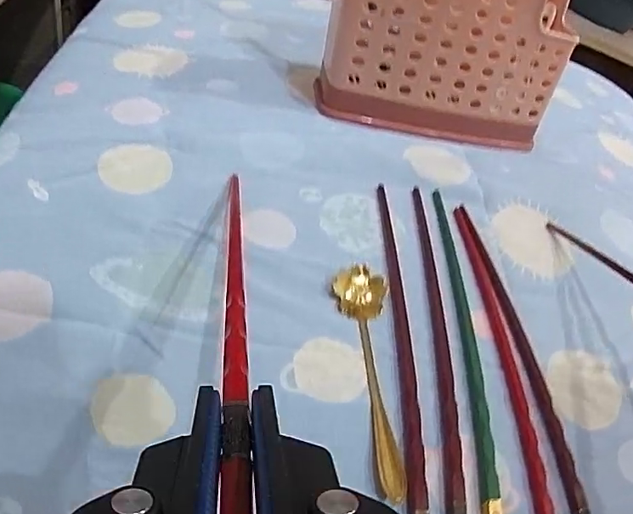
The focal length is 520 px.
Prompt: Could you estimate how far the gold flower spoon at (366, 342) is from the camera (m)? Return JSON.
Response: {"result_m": 0.246}

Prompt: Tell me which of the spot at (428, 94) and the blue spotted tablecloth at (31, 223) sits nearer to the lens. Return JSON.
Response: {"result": "blue spotted tablecloth at (31, 223)"}

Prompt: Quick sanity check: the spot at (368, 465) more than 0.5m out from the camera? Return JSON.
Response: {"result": false}

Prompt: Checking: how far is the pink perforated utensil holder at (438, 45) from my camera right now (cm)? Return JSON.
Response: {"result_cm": 33.1}

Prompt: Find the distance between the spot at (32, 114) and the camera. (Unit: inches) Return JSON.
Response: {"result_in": 12.3}

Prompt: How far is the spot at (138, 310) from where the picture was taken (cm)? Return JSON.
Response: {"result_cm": 22.9}

